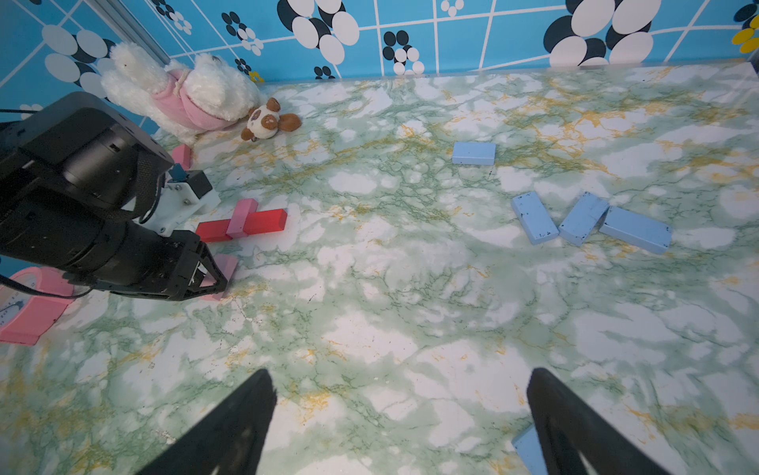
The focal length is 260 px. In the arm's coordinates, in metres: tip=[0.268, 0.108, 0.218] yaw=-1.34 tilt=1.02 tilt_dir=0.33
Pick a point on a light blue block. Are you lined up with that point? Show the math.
Light blue block: pixel (646, 233)
Going straight down, the gripper lands at: (430, 398)
Error right in the image ≈ 0.247 m
Error up in the image ≈ 0.145 m
Image right, in the arm's axes = (cos(yaw), sin(yaw)) = (cos(-1.34), sin(-1.34)) = (0.229, -0.973)
Image up, in the arm's axes = (-sin(yaw), cos(yaw)) = (0.973, 0.229)
Move = error right × image right + error up × image up = 0.247 × (0.229, -0.973) + 0.145 × (0.973, 0.229) = (0.198, -0.207) m
Target = tip + move = (0.268, 0.108) + (0.198, -0.207) = (0.466, -0.099) m
Distance to move = √(0.198² + (-0.207)²) = 0.286 m
Lined up (within 0.02 m)? 0.286 ≥ 0.02, so no
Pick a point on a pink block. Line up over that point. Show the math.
Pink block: pixel (246, 206)
Going straight down, the gripper lands at: (430, 398)
Error right in the image ≈ -0.279 m
Error up in the image ≈ 0.250 m
Image right, in the arm's axes = (cos(yaw), sin(yaw)) = (cos(-1.34), sin(-1.34)) = (0.229, -0.973)
Image up, in the arm's axes = (-sin(yaw), cos(yaw)) = (0.973, 0.229)
Move = error right × image right + error up × image up = -0.279 × (0.229, -0.973) + 0.250 × (0.973, 0.229) = (0.179, 0.329) m
Target = tip + move = (0.268, 0.108) + (0.179, 0.329) = (0.447, 0.437) m
Distance to move = √(0.179² + 0.329²) = 0.375 m
Lined up before the move (within 0.02 m)? 0.375 ≥ 0.02, so no
